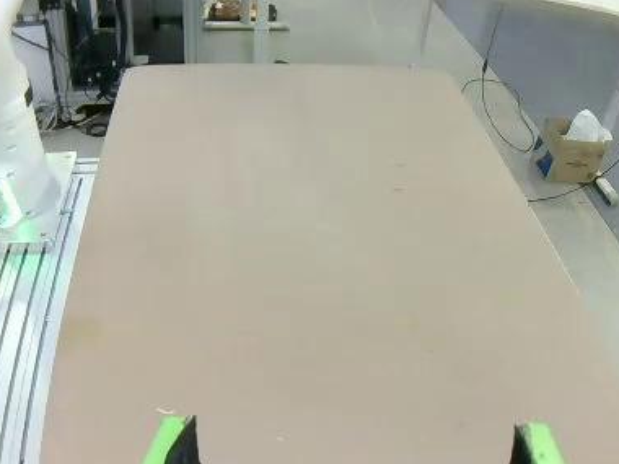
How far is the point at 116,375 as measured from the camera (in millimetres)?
536

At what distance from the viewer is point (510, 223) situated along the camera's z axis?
75.4cm

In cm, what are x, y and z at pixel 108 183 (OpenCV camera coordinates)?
(-27.1, -6.7, 75.1)

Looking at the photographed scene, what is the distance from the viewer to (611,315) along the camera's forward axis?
72.56 inches

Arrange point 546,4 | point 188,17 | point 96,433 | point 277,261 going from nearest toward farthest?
point 96,433, point 277,261, point 546,4, point 188,17

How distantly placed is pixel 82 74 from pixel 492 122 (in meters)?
1.950

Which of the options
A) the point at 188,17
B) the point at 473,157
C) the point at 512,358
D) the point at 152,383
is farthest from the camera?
the point at 188,17

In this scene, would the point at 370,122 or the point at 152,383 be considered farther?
the point at 370,122

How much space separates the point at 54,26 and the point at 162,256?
78.97 inches

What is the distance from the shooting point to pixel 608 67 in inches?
135.22

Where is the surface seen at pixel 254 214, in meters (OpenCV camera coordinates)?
(-0.069, -0.023, 0.729)

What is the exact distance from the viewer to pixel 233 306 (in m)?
0.614

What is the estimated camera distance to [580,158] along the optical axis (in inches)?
91.41

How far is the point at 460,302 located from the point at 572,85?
2.988 meters

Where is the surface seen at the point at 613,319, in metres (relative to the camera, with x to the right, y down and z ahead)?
(1.063, 0.302, 1.828)

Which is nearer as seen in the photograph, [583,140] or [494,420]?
[494,420]

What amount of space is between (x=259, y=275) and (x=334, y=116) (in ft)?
1.209

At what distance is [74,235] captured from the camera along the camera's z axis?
869 mm

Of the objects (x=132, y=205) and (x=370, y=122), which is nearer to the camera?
(x=132, y=205)

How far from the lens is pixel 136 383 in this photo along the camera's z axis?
53.1 centimetres

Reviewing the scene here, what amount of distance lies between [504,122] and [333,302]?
237.6 centimetres

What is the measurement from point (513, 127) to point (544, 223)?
27.84 inches

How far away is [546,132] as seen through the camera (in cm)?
241.6
